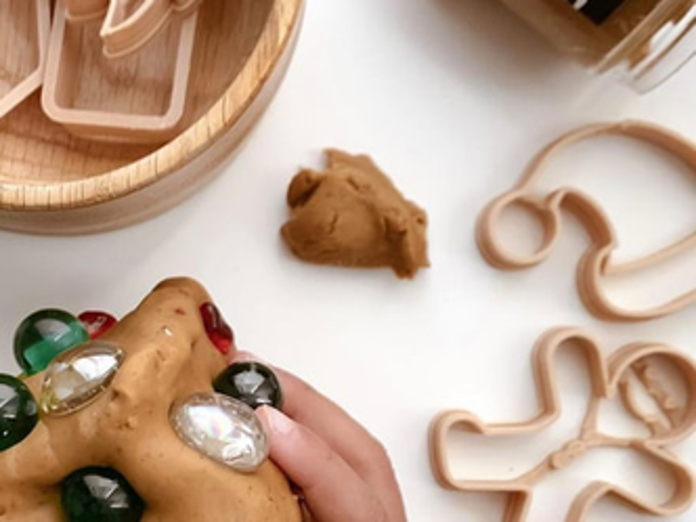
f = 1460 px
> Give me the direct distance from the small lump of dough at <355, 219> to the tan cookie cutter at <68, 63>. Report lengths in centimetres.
They're about 8.0 centimetres apart.
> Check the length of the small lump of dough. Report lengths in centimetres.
Around 3.7 centimetres, longest side.
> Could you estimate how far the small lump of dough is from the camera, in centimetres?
Maybe 36.4 centimetres.
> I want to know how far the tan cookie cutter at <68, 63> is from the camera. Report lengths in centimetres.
The tan cookie cutter at <68, 63> sits about 35.8 centimetres away.
